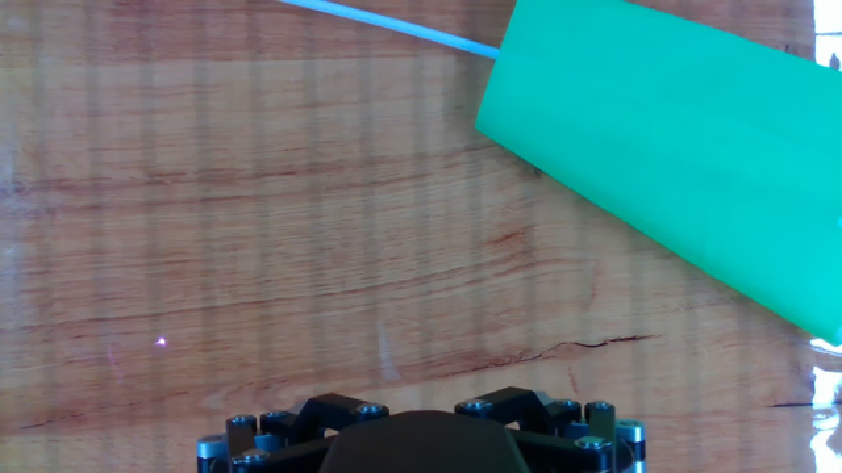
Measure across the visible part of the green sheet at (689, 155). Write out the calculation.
Actual size ≈ 15.0 cm
Opposite edges: (645, 232), (754, 43)
Size in pixels = √((754 − 645)² + (232 − 43)²) = 218 px
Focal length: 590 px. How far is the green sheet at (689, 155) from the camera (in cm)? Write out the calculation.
Depth = focal length × actual size ÷ size in pixels = 590 × 15.0 ÷ 218 = 40.6 cm
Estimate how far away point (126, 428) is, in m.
0.45
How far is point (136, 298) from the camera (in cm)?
44.4
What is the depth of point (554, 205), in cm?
44.8
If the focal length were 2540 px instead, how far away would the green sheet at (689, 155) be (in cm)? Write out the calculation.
Depth = focal length × actual size ÷ size in pixels = 2540 × 15.0 ÷ 218 = 174.8 cm
